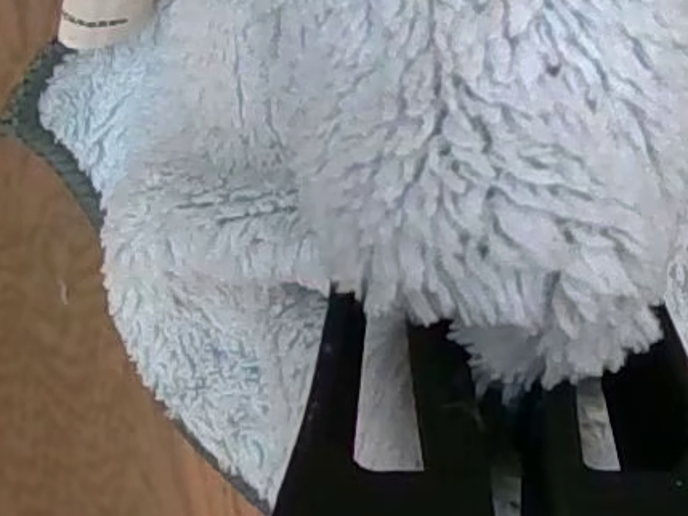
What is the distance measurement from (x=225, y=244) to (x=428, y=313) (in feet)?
0.128

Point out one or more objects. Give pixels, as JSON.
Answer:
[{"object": "fluffy pale cloth", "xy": [465, 15]}]

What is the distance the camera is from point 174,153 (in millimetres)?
137

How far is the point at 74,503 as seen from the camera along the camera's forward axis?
0.545 m

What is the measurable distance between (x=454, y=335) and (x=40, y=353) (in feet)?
1.440

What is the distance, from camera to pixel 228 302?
131mm

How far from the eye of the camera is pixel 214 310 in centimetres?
13.3

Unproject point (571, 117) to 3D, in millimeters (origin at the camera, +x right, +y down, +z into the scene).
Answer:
(21, -13, 94)

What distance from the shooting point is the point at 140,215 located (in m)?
0.137

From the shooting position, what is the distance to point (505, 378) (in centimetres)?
9.8

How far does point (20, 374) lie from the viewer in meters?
0.513

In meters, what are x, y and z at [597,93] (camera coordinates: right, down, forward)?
(0.023, -0.015, 0.094)

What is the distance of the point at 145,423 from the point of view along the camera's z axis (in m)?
0.521

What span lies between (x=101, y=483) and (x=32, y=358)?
0.077m
